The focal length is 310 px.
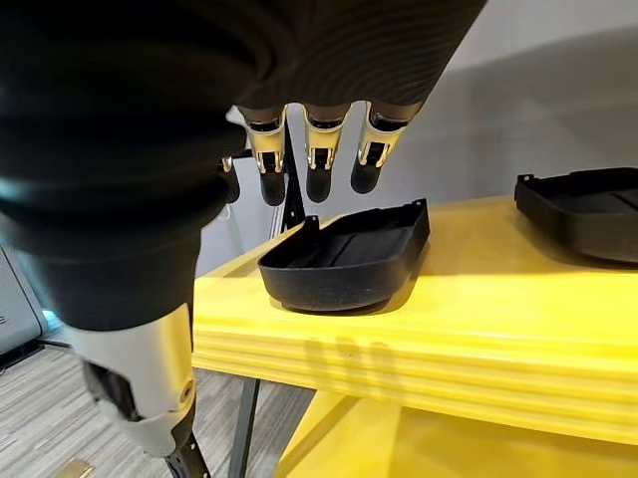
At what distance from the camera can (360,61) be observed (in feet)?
0.24

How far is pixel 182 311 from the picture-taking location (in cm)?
7.3

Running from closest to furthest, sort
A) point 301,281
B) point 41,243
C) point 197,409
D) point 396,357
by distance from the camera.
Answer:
1. point 41,243
2. point 396,357
3. point 301,281
4. point 197,409

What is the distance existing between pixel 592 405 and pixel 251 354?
0.689 feet

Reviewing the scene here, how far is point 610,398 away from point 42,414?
1689 millimetres

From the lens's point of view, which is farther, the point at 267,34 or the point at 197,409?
the point at 197,409

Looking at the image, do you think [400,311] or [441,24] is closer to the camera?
[441,24]

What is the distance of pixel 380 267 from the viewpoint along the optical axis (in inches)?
8.62

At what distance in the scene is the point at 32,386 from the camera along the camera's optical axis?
1.44 meters

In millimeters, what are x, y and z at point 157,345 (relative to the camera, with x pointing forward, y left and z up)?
(70, 33, -20)

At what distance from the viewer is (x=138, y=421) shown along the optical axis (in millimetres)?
78

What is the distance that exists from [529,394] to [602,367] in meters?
0.03

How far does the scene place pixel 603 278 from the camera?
8.33 inches

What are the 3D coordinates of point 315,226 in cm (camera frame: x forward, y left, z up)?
(36.9, -1.3, 3.3)

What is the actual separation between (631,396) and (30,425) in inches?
65.64

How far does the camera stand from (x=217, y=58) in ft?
0.17

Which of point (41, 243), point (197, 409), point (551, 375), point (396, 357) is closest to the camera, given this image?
point (41, 243)

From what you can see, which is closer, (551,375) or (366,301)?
(551,375)

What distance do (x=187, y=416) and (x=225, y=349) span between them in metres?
0.19

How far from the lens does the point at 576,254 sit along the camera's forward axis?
0.832 feet

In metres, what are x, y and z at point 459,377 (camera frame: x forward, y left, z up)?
(0.178, -0.087, -0.069)

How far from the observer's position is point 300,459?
543 millimetres
